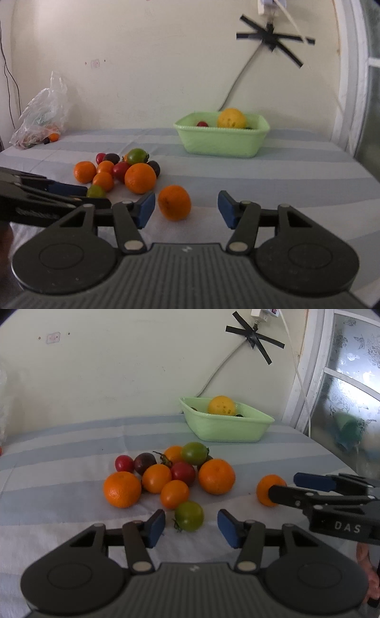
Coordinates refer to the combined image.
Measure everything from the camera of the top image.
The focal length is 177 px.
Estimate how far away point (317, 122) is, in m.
0.42
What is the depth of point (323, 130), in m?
0.42
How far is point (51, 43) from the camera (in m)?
0.41
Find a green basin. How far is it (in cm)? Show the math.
Location: (223, 140)
Edge pixels: (177, 132), (265, 136)
Apparent size = √((265 - 177)² + (136 - 132)²) = 88 px
Actual size ≈ 15.2 cm
Depth = focal length · actual size / apparent size = 177 · 15.2 / 88 = 30.6 cm
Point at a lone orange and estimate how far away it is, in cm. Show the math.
Location: (174, 202)
Edge pixels: (158, 207), (190, 198)
Apparent size = √((190 - 158)² + (207 - 198)²) = 33 px
Actual size ≈ 3.3 cm
Depth = focal length · actual size / apparent size = 177 · 3.3 / 33 = 17.7 cm
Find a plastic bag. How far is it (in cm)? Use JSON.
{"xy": [42, 112], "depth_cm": 44.4}
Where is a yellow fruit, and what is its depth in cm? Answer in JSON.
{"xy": [231, 118], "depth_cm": 36.4}
